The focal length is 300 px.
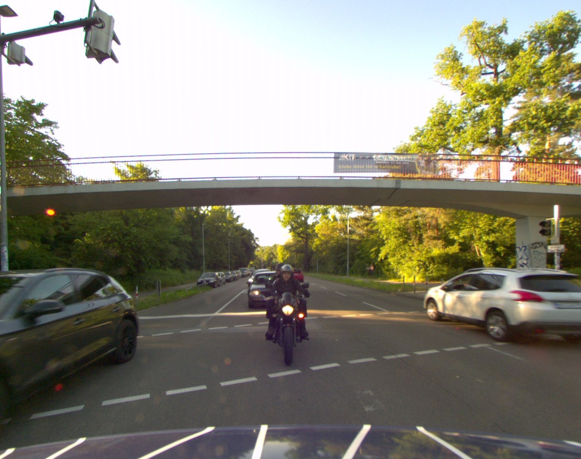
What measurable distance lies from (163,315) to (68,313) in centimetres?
789

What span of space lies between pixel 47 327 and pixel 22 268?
69.3 feet

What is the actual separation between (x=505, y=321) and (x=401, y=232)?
2490cm

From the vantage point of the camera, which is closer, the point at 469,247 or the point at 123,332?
the point at 123,332

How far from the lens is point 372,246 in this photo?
35251mm

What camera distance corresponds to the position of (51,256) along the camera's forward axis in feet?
105

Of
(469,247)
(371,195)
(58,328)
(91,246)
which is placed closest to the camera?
(58,328)

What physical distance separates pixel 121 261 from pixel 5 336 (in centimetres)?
1867

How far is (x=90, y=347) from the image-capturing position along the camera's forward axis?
3837 millimetres

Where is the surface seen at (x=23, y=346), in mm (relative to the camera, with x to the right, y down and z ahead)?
(-2814, 1212, 2822)

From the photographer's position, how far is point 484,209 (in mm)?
17083

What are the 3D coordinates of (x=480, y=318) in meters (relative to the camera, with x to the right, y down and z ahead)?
(4.23, 2.03, 6.97)

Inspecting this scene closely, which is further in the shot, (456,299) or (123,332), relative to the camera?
(456,299)

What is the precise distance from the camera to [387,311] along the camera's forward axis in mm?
11646

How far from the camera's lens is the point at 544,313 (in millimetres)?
5441

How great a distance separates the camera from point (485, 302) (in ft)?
23.4

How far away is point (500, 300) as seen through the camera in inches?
280

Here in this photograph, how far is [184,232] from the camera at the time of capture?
4397 centimetres

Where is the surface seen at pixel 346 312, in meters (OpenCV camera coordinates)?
(2.04, 3.07, 11.14)

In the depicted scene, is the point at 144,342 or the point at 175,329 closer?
the point at 144,342

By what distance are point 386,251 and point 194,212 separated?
34116 millimetres

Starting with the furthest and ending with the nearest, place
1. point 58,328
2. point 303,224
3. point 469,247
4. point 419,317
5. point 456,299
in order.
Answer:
point 303,224 → point 469,247 → point 419,317 → point 456,299 → point 58,328

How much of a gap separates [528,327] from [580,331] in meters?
0.88
